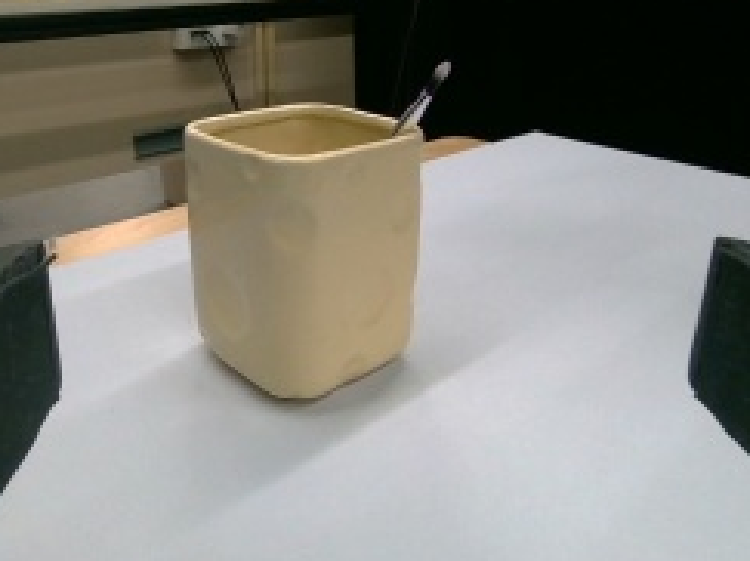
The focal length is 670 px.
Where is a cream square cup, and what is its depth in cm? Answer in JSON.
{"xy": [300, 171], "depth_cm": 23.8}
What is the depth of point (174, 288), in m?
0.39
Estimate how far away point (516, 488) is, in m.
0.24
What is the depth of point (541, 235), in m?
0.45
